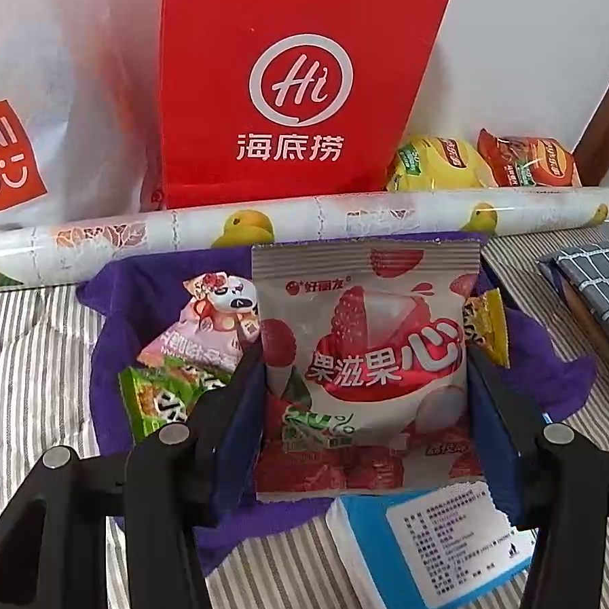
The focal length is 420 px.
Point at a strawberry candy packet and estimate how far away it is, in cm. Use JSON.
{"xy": [362, 322], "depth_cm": 10.8}
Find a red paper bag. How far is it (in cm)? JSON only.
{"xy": [298, 40], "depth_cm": 28.4}
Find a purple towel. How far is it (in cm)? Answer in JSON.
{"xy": [140, 294], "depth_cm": 27.9}
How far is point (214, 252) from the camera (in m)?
0.319
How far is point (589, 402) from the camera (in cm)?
33.8
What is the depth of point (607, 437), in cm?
31.0
